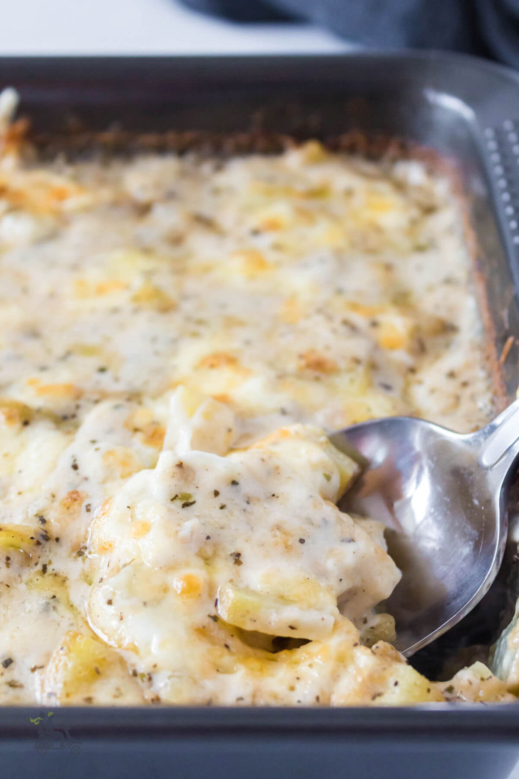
> So how far is pixel <215, 552> from the diced potato near <271, 615>, in centimetres?
2.6 centimeters
> What's the range from the camera to the diced potato near <271, 615>, in centimetres?
30.0 centimeters
> How far back from the lens is pixel <228, 656>, in centimetres?
29.8 centimeters
> What's the depth to pixel <321, 400>, in centimetres?
38.2 centimeters
